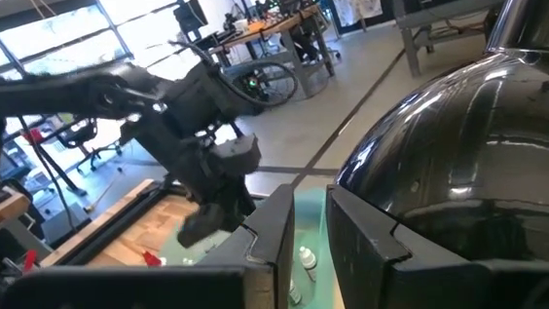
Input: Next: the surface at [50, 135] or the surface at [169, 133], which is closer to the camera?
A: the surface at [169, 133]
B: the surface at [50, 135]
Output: A
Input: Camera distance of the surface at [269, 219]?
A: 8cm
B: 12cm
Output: A
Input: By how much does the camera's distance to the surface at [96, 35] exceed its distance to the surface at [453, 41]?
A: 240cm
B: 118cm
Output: B
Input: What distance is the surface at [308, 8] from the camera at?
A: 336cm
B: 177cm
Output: A
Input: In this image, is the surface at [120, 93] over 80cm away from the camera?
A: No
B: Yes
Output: A
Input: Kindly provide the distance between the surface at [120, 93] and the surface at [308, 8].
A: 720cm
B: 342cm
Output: B
